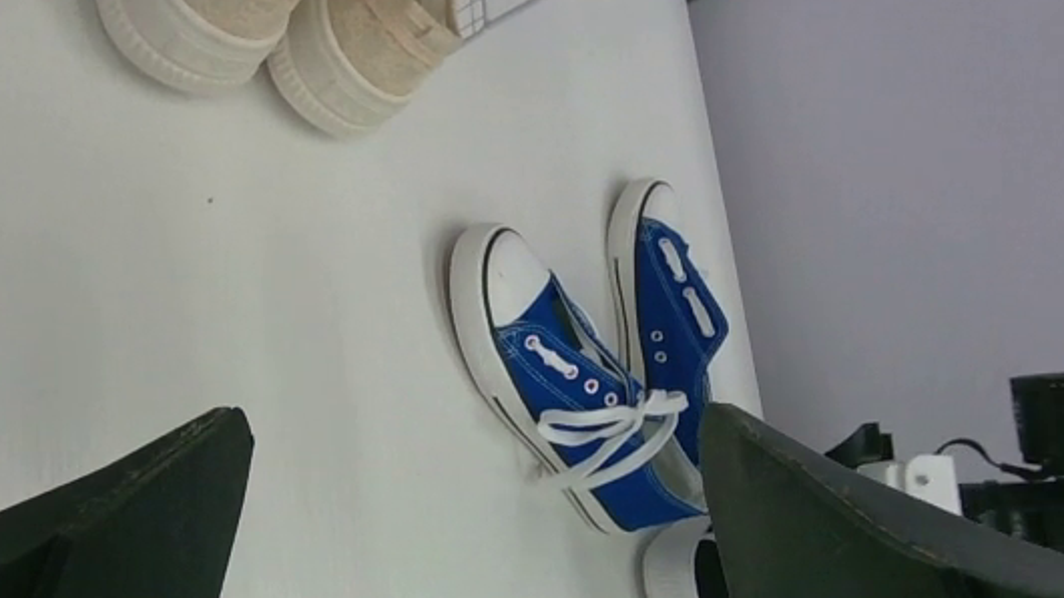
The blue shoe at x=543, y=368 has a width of 9 centimeters.
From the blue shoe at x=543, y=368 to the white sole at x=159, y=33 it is 28 centimeters.
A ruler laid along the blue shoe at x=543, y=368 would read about 24 centimeters.
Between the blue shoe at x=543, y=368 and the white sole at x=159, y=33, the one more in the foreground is the white sole.
